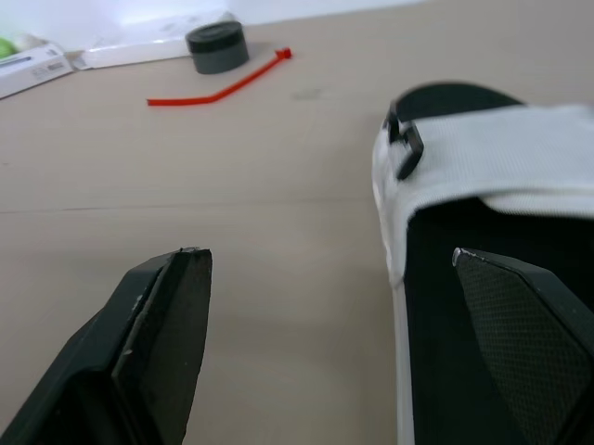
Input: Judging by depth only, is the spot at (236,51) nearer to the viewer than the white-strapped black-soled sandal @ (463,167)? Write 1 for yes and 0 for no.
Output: 0
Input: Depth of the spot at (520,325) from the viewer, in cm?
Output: It's about 7.2 centimetres away.
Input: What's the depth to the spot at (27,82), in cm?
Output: Approximately 51.0 centimetres.
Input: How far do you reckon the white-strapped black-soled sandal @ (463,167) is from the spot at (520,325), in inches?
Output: About 3.3 inches.
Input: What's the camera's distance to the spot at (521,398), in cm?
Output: Its depth is about 7.2 centimetres.
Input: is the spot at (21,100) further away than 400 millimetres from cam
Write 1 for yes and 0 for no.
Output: 1
